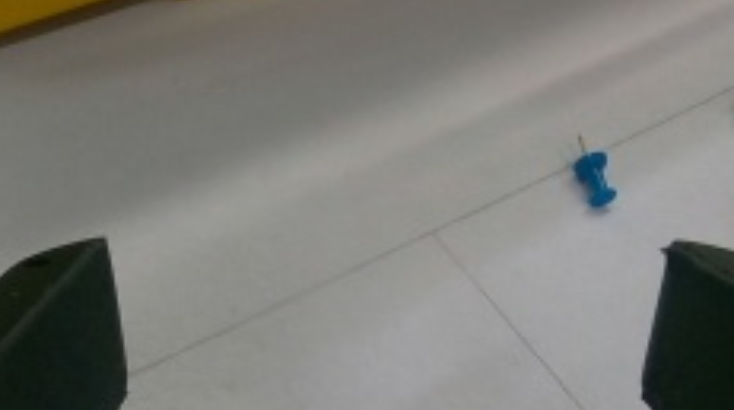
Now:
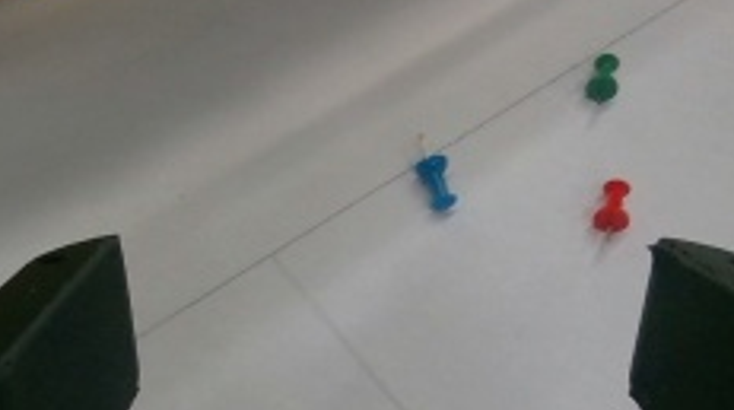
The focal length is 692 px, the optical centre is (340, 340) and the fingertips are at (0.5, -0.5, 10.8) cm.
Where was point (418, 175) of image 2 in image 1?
[575, 173]
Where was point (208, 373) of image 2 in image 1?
[365, 333]
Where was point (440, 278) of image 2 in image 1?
[598, 267]
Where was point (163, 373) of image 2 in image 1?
[322, 330]
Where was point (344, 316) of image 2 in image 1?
[503, 291]
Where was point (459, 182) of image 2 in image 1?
[616, 183]
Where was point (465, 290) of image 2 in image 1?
[624, 281]
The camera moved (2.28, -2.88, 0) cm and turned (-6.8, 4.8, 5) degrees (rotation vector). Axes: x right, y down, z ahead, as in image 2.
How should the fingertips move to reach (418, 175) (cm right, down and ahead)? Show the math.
Same point in image 1: (575, 173)
Lens distortion: small
Without the rotation = (575, 173) rotated by (6.8, -4.8, -5) degrees = (500, 70)
Parallax in y = 70 - 175 = -105 px
Pixels from centre = 70 - 340 = -270 px
Depth = (focal length · move down - pixels from centre · move ahead) / parallax = (692 · (-2.88) - (-270) · 0) / (-105) = (-1992.96 - 0) / (-105) = -1992.96 / (-105) = 19.0 cm
Right of the camera = (x - centre x) · depth / focal length = (418 - 340) · 19.0 / 692 = 2.1 cm
Down from the camera = (y - centre y) · depth / focal length = (175 - 340) · 19.0 / 692 = -4.5 cm
From the fingertips = (right, down, depth) - fingertips = (2.1, -4.5, 19.0) - (0.5, -0.5, 10.8) = (1.6, -4.0, 8.2) cm
Between the fingers? no
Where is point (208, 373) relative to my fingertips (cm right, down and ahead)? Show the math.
Same point in image 1: (365, 333)
Lens distortion: small
Without the rotation = (365, 333) rotated by (6.8, -4.8, -5) degrees = (303, 251)
Parallax in y = 251 - 373 = -122 px
Pixels from centre = 251 - 340 = -89 px
Depth = (focal length · move down - pixels from centre · move ahead) / parallax = (692 · (-2.88) - (-89) · 0) / (-122) = (-1992.96 - 0) / (-122) = -1992.96 / (-122) = 16.3 cm
Right of the camera = (x - centre x) · depth / focal length = (208 - 340) · 16.3 / 692 = -3.1 cm
Down from the camera = (y - centre y) · depth / focal length = (373 - 340) · 16.3 / 692 = 0.8 cm
From the fingertips = (right, down, depth) - fingertips = (-3.1, 0.8, 16.3) - (0.5, -0.5, 10.8) = (-3.6, 1.3, 5.5) cm
Between the fingers? no
